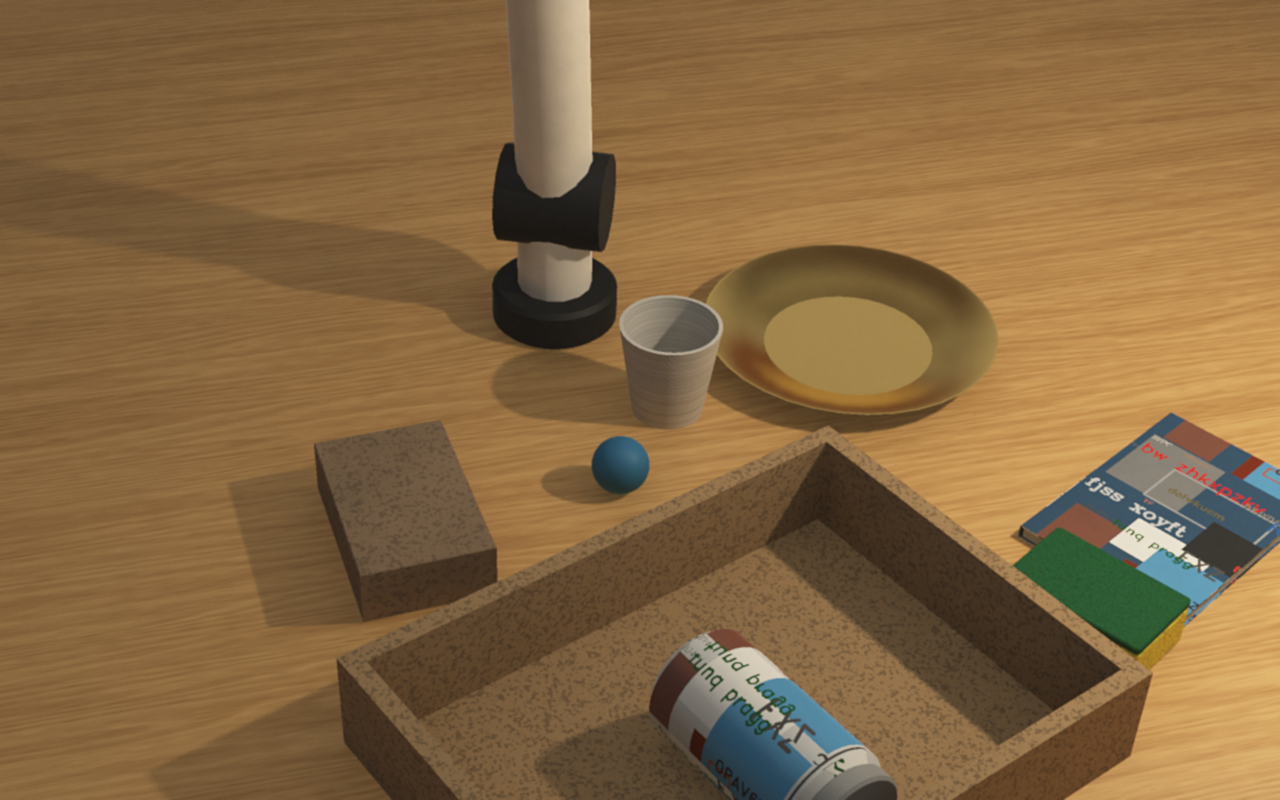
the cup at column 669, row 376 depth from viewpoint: 4.7 ft
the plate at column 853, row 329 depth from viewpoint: 5.2 ft
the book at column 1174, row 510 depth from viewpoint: 4.6 ft
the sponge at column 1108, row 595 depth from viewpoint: 4.2 ft
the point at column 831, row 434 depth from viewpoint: 4.4 ft
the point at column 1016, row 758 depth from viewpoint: 3.7 ft
